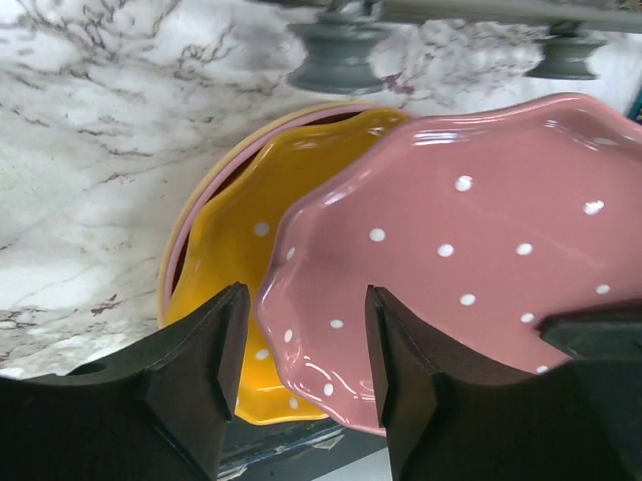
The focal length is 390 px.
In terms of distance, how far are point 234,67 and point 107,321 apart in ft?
0.471

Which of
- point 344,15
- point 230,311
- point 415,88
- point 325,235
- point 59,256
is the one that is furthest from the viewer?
point 415,88

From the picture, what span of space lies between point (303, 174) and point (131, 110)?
3.14 inches

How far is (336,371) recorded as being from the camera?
7.66 inches

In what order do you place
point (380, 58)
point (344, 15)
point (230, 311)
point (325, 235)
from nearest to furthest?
point (344, 15) → point (230, 311) → point (325, 235) → point (380, 58)

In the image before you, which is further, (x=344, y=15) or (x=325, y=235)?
(x=325, y=235)

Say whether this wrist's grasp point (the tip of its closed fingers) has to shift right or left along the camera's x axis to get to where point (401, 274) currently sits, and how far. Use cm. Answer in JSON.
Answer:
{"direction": "right", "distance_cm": 4.0}

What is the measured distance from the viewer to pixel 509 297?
177mm

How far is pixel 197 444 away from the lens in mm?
92

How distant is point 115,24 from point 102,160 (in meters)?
0.055

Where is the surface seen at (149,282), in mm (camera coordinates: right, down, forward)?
(-92, 19, 207)

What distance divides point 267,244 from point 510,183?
0.115 metres

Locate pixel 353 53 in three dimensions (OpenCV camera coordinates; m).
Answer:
(0.008, -0.052, 0.106)

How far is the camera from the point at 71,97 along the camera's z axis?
0.510ft

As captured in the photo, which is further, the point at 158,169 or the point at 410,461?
the point at 158,169

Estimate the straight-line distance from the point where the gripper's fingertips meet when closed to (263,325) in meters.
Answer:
0.029

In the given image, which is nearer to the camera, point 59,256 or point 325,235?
point 325,235

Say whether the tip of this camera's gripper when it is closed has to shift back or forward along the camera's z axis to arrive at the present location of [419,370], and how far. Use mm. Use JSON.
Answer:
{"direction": "back", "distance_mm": 74}

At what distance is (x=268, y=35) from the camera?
184 millimetres

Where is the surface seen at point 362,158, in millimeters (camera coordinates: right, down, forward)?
(13, -31, 139)

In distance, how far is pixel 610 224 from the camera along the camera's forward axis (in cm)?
15.4

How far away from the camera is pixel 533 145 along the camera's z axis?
137 mm

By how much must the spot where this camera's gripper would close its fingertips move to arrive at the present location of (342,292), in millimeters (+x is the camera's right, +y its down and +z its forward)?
(15, 2, 23)

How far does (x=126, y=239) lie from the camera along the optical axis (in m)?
0.191

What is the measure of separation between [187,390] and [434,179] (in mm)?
108

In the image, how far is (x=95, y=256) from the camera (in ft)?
0.614

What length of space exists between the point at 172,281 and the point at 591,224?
177mm
